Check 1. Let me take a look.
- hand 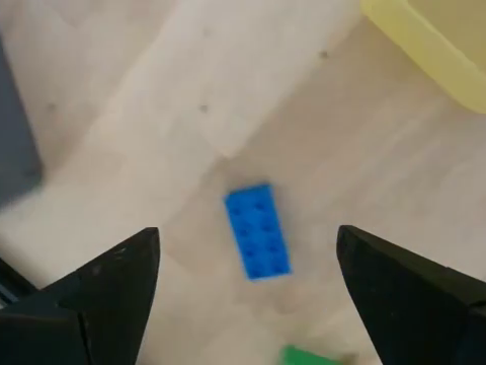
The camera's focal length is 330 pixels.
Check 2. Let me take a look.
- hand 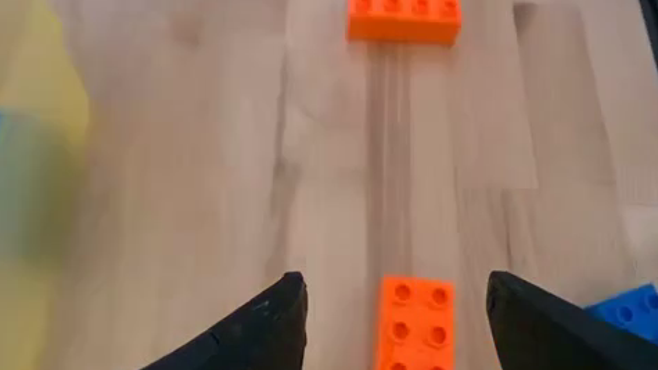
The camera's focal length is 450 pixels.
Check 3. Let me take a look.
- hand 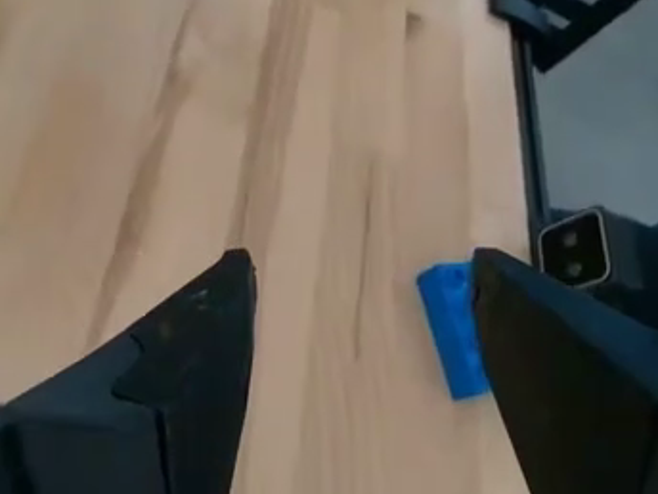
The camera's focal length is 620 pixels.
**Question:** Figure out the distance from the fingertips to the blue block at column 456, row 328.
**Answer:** roughly 20.4 cm

